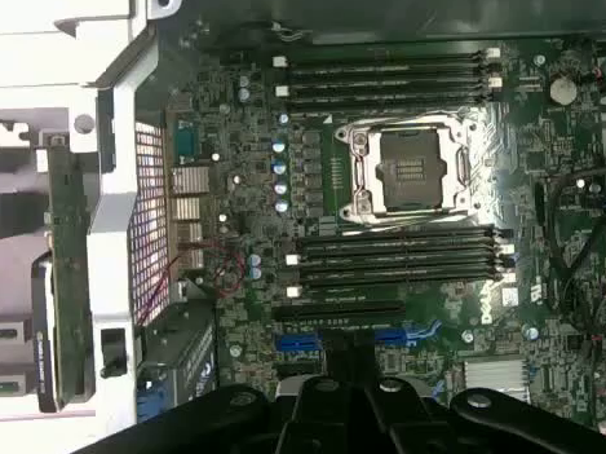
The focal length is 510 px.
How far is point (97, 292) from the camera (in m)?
0.207
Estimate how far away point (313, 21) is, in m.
0.290
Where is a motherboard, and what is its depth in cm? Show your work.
Location: (358, 185)
Edges: (172, 222), (542, 231)
Apparent size = √((542 − 172)² + (231 − 222)²) = 370 px
Physical size ≈ 25.8 cm
Depth = focal length × physical size / apparent size = 510 × 25.8 / 370 = 35.6 cm
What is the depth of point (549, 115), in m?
0.366
